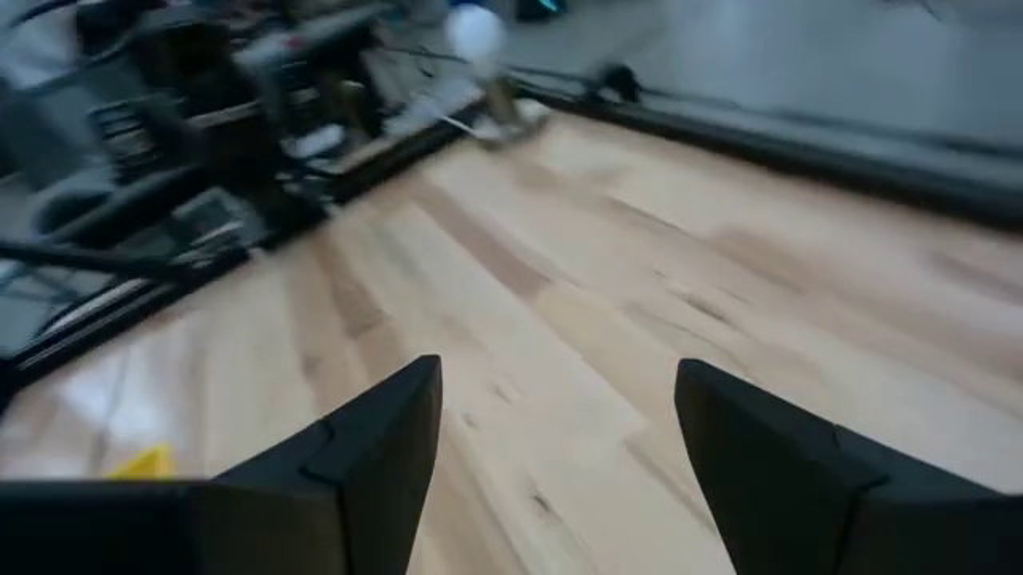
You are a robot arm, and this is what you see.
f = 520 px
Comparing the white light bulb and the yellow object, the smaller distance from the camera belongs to the yellow object.
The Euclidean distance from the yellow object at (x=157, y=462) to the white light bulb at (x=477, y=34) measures 51.9 centimetres.
